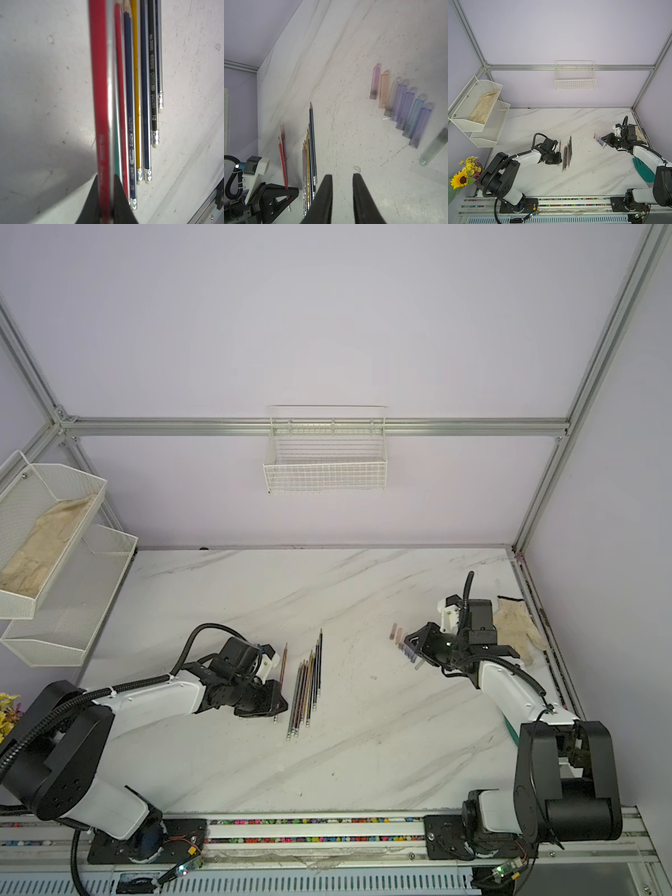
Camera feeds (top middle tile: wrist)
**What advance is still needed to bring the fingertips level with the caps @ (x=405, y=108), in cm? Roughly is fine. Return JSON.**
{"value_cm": 9}

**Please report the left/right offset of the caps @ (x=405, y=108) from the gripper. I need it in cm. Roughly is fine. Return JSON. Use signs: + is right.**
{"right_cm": 8}

